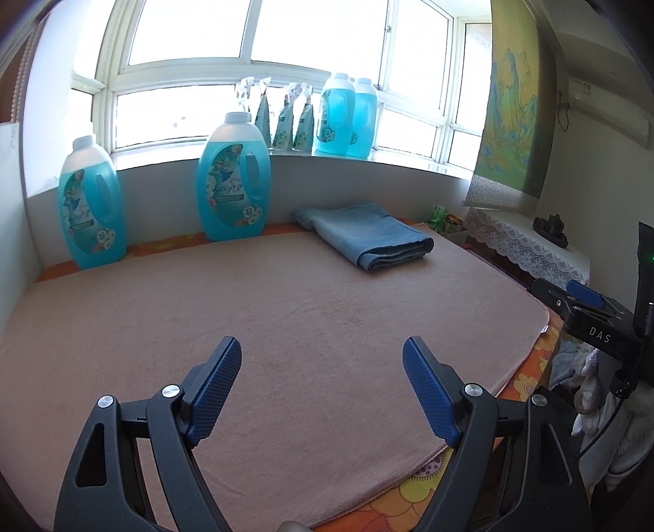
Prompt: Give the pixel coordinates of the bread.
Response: no bread visible

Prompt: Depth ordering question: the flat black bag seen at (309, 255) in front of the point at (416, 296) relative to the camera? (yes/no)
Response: no flat black bag in this image

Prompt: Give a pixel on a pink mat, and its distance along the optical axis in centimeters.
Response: (245, 327), 31.8 cm

